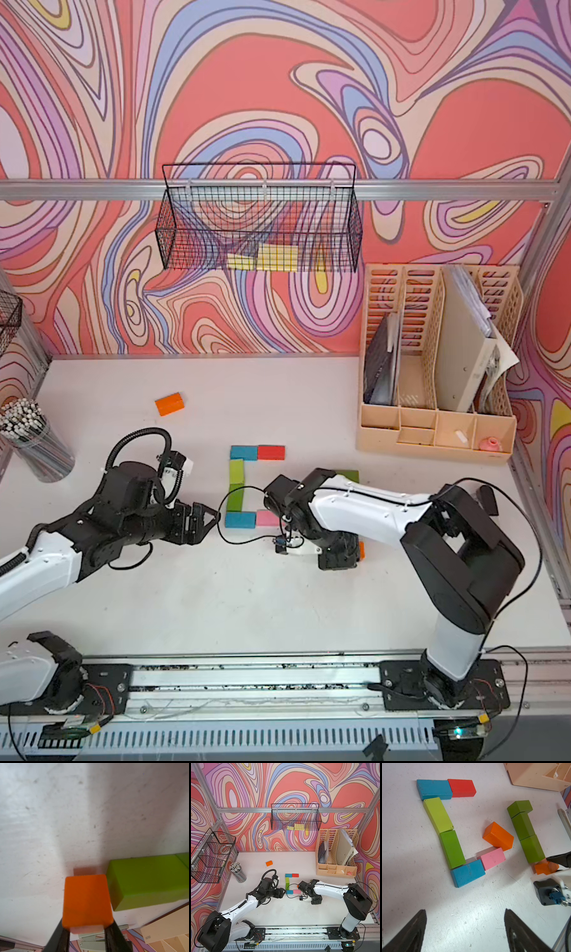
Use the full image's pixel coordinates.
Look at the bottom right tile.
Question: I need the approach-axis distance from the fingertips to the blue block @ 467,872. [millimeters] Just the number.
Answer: 89

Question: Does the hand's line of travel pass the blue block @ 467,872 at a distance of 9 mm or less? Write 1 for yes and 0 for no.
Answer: 0

